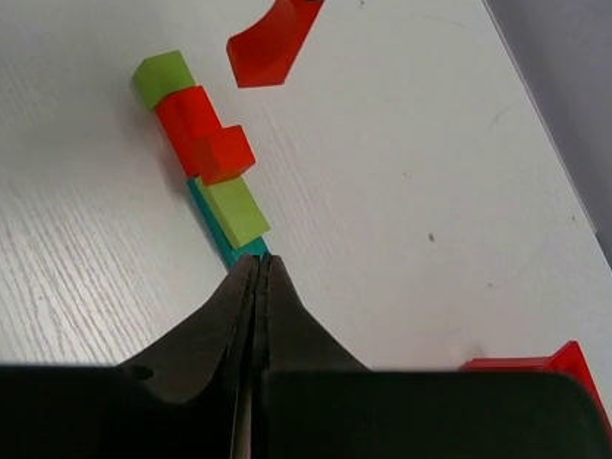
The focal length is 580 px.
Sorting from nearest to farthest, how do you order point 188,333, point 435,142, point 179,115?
point 188,333
point 179,115
point 435,142

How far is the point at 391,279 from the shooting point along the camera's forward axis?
1.439 ft

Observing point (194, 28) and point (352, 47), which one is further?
point (352, 47)

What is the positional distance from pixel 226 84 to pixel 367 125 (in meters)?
0.124

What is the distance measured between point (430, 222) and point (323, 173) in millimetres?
108

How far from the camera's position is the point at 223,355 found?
8.5 cm

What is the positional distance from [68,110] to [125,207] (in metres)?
0.066

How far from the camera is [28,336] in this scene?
0.295 m

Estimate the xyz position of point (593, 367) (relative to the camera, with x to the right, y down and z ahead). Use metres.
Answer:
(0.272, 0.130, 0.555)

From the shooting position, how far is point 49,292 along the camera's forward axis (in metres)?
0.304

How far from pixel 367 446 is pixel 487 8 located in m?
0.639

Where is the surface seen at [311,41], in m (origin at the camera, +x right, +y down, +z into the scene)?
(0.005, -0.147, 0.444)

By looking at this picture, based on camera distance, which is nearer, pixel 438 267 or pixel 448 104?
pixel 438 267

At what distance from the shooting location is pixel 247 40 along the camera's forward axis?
0.271 metres

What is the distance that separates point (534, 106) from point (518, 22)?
0.091 metres

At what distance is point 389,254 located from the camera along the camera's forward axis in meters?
0.443

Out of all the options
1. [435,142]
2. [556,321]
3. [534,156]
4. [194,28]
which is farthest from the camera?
[534,156]

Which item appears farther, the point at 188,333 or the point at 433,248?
the point at 433,248

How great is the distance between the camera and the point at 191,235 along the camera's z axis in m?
0.357

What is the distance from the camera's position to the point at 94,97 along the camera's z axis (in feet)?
1.113

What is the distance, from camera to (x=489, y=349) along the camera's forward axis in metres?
0.481

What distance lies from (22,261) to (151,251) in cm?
7.1

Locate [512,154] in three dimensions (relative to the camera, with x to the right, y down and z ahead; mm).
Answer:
(198, -72, 555)
